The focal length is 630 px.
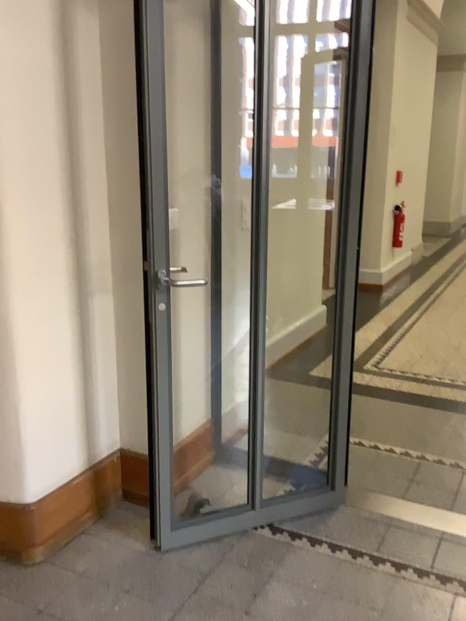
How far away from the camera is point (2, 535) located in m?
2.32

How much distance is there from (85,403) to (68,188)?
2.76 feet

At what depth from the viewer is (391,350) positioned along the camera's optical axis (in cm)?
453

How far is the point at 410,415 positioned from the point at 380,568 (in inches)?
57.5

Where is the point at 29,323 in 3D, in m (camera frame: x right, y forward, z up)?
(-0.70, 2.18, -0.05)

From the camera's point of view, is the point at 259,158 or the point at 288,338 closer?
the point at 259,158

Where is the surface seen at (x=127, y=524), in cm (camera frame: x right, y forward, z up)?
(-42, 250, -85)

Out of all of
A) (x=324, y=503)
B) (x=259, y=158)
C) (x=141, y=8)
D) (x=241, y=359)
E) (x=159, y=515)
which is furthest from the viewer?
(x=241, y=359)

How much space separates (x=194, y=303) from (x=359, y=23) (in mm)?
1335

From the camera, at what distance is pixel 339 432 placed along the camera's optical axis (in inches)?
102

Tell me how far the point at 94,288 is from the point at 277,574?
126 cm

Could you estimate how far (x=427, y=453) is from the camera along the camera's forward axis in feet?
10.2

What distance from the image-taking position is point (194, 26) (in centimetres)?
257

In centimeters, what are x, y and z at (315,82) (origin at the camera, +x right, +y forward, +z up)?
(54, 410, 150)

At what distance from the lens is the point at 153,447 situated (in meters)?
2.26

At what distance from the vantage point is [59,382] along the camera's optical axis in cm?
234

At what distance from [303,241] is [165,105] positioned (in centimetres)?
264

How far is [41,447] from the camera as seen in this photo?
2.29 m

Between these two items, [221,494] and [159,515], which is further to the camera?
[221,494]

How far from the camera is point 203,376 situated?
293 centimetres

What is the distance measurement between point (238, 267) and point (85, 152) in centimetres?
84

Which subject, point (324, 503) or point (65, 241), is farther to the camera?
point (324, 503)

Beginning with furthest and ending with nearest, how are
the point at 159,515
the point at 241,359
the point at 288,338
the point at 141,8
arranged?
the point at 288,338
the point at 241,359
the point at 159,515
the point at 141,8
